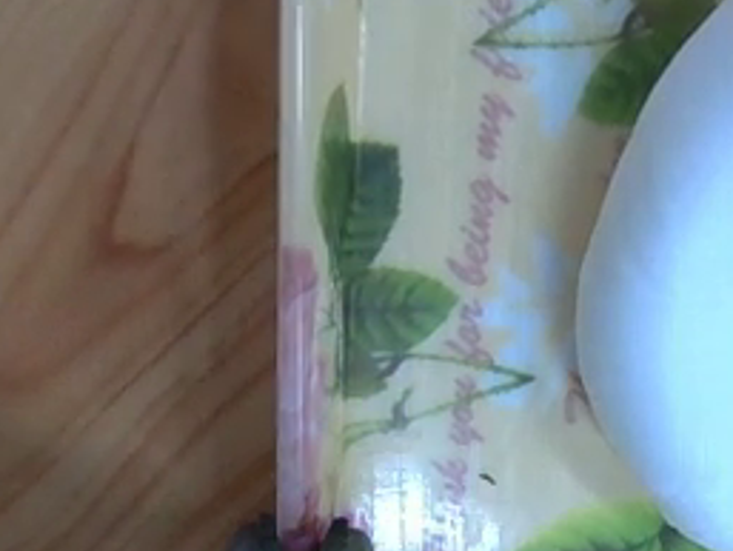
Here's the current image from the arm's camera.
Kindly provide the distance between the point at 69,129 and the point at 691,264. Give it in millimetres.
About 69 mm
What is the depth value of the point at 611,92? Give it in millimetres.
About 146 mm
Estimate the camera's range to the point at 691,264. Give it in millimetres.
About 139 mm
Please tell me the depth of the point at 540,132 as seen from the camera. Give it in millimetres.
About 145 mm
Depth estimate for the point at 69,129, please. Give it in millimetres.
About 133 mm
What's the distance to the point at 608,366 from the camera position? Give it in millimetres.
About 146 mm
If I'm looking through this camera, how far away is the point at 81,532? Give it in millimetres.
About 144 mm
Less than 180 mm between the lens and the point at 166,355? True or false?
True
